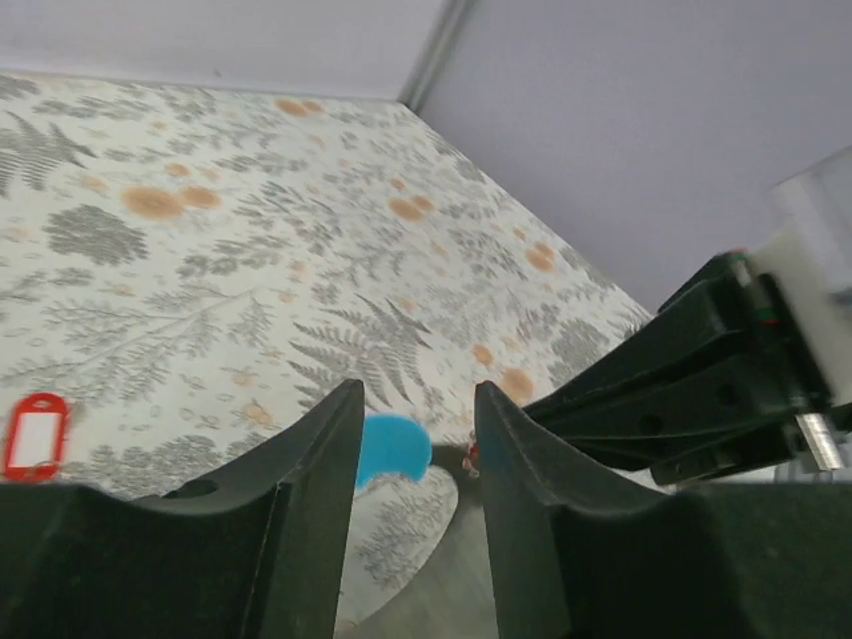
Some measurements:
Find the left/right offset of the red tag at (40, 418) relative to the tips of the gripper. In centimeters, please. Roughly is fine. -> left: 18 centimeters
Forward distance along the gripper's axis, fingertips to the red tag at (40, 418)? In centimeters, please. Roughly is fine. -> roughly 4 centimeters
